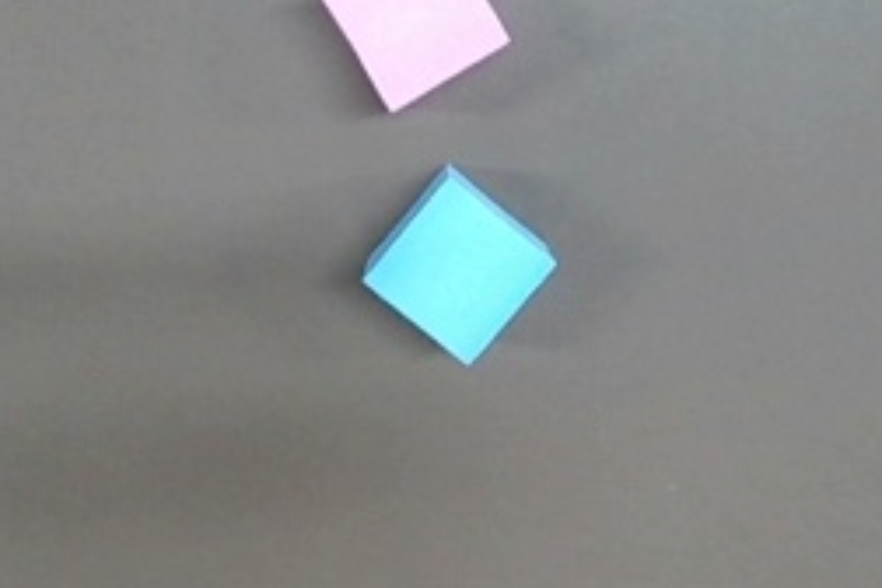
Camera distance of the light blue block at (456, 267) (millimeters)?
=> 586 millimeters
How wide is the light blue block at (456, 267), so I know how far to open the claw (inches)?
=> 2.5 inches
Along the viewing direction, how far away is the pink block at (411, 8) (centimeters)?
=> 56.8 centimeters
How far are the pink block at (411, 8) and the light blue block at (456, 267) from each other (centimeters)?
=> 11.2 centimeters
